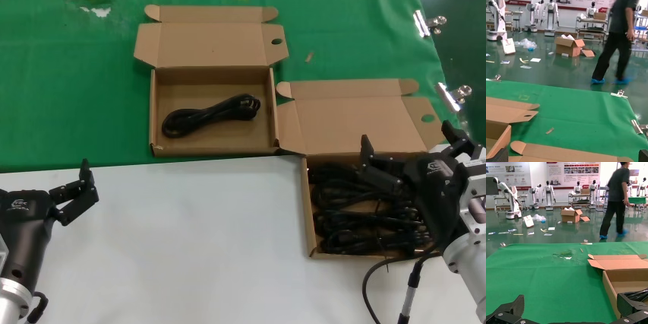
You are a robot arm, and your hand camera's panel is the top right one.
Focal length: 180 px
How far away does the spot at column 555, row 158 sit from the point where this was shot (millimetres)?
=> The spot at column 555, row 158 sits about 458 millimetres away.
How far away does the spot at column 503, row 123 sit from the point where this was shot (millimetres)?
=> The spot at column 503, row 123 sits about 487 millimetres away.
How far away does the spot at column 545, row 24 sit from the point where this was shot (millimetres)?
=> The spot at column 545, row 24 sits about 6388 millimetres away.
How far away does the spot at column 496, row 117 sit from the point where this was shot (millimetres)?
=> The spot at column 496, row 117 sits about 519 millimetres away.
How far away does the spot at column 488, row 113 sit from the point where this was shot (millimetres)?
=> The spot at column 488, row 113 sits about 555 millimetres away.
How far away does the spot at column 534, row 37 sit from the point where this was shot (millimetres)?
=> The spot at column 534, row 37 sits about 5980 millimetres away.
